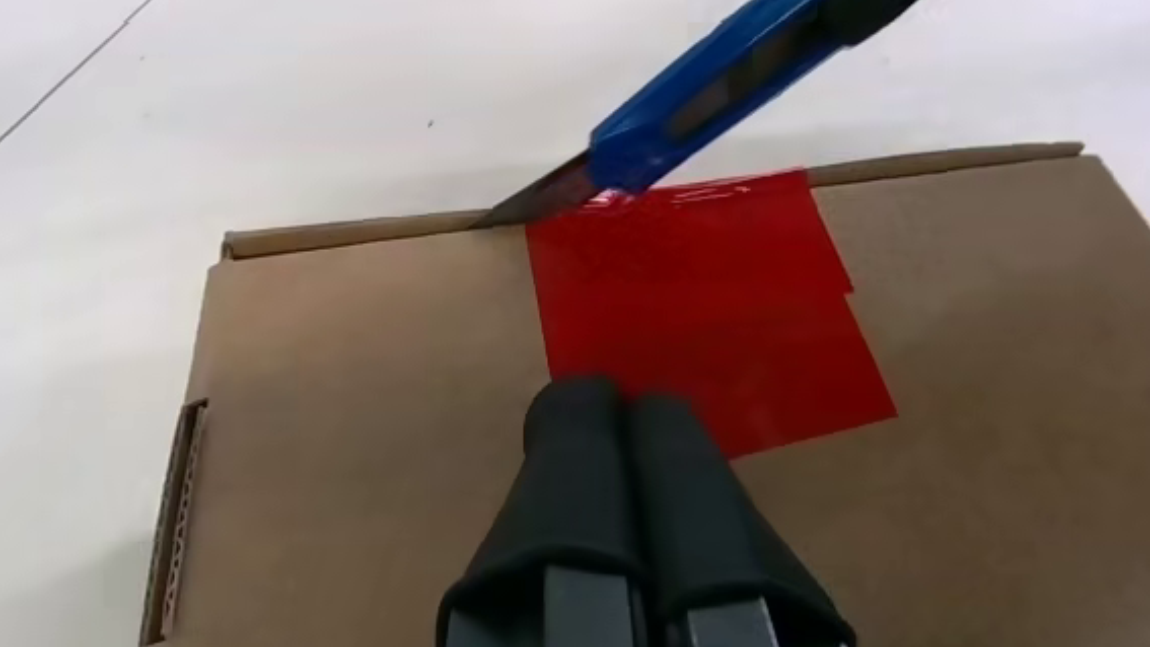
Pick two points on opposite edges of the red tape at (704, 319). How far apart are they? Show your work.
Actual size ~ 4.9 cm
Edge pixels: (548, 359), (851, 283)
Size in pixels = sqrt((851 - 548)**2 + (359 - 283)**2) = 312 px
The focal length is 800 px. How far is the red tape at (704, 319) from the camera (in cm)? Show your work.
Distance from the camera = focal length * actual size / size in pixels = 800 * 4.9 / 312 = 12.6 cm
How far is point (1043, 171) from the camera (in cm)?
13.5
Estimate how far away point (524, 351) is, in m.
0.12
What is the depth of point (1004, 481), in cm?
10.3
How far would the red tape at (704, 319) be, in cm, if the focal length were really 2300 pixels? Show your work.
Distance from the camera = focal length * actual size / size in pixels = 2300 * 4.9 / 312 = 36.1 cm
